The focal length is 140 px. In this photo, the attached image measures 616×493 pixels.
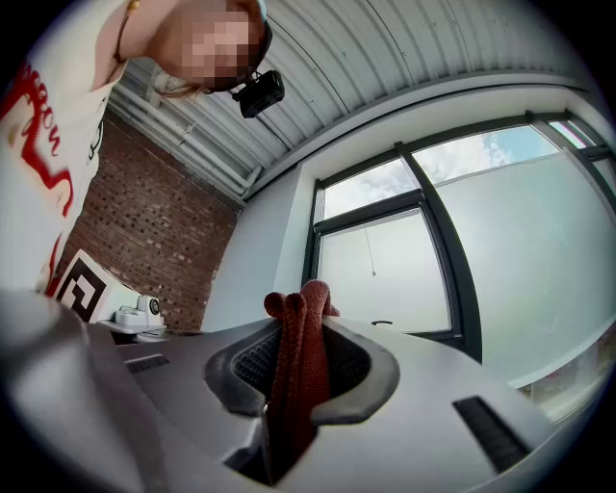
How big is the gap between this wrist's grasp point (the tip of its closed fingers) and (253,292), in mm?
906

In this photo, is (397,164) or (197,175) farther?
(197,175)

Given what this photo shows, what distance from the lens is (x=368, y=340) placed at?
63 mm

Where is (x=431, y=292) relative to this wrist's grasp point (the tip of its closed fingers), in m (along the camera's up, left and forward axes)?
(-0.206, -0.650, 0.475)

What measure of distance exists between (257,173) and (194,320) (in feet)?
6.338

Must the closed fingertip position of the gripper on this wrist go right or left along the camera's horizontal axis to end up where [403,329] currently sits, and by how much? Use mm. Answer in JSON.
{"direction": "right", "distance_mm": 502}

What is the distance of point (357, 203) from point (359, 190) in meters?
0.170

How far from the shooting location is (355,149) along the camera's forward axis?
1.216 meters

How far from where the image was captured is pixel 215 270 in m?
1.540

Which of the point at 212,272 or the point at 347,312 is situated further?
the point at 212,272

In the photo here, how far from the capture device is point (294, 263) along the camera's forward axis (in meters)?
0.985

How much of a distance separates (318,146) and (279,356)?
1.660 meters

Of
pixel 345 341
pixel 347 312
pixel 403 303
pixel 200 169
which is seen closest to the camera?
pixel 345 341

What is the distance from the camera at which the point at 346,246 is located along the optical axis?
1039 millimetres

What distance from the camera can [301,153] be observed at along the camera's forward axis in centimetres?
143.3

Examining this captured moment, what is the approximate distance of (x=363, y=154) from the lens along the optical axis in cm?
124.6

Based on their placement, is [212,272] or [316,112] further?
[212,272]

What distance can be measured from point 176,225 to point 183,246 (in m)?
0.240

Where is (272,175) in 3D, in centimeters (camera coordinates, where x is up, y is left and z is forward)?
(83.4, 41.8, 170.8)

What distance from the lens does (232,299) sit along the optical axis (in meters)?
1.036

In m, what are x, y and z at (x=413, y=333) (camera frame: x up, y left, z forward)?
(-0.437, -0.510, 0.526)

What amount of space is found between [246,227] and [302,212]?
2.351 ft

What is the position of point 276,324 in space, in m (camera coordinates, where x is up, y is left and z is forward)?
(-0.056, 0.020, 0.089)

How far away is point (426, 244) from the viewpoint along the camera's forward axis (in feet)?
2.273

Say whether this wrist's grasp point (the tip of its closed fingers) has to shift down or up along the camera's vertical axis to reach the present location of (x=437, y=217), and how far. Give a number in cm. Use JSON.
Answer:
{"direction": "up", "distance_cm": 18.7}

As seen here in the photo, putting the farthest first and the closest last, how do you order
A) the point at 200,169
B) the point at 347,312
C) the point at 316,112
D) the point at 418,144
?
the point at 200,169 → the point at 316,112 → the point at 418,144 → the point at 347,312

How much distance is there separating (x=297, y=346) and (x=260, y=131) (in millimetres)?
1999
